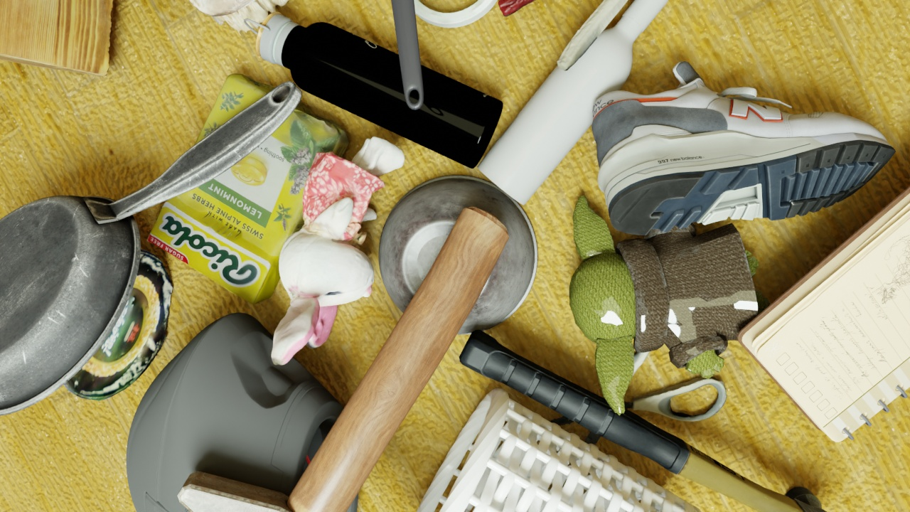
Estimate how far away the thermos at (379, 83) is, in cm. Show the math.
Edge pixels: (260, 32), (492, 137)
True size across the line of sight ≈ 21.6 cm
Apparent size = √((492 - 260)² + (137 - 32)²) = 255 px
Focal length ≈ 650 px
Depth = focal length · true size / apparent size = 650 · 21.6 / 255 = 55.1 cm
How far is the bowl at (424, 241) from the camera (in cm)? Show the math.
Edge pixels: (379, 254), (537, 254)
True size across the line of sight ≈ 13.6 cm
Apparent size = 537 - 379 = 158 px
Depth = focal length · true size / apparent size = 650 · 13.6 / 158 = 55.9 cm
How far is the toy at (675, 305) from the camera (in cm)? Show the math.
Edge pixels: (580, 196), (712, 375)
True size across the line of sight ≈ 17.9 cm
Apparent size = √((712 - 580)² + (375 - 196)²) = 222 px
Depth = focal length · true size / apparent size = 650 · 17.9 / 222 = 52.4 cm
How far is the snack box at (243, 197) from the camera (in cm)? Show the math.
Edge pixels: (301, 109), (214, 282)
True size across the line of sight ≈ 17.6 cm
Apparent size = √((301 - 214)² + (282 - 109)²) = 194 px
Depth = focal length · true size / apparent size = 650 · 17.6 / 194 = 59.0 cm
